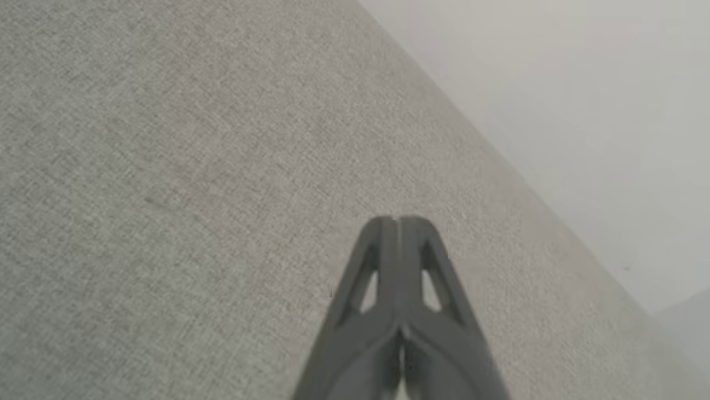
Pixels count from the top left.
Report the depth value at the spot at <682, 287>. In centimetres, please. 77.5 cm
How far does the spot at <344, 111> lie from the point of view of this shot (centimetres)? 31.9 cm
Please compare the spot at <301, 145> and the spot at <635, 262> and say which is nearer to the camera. The spot at <301, 145>
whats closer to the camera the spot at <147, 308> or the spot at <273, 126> The spot at <147, 308>
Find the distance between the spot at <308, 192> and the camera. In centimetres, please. 26.4 cm
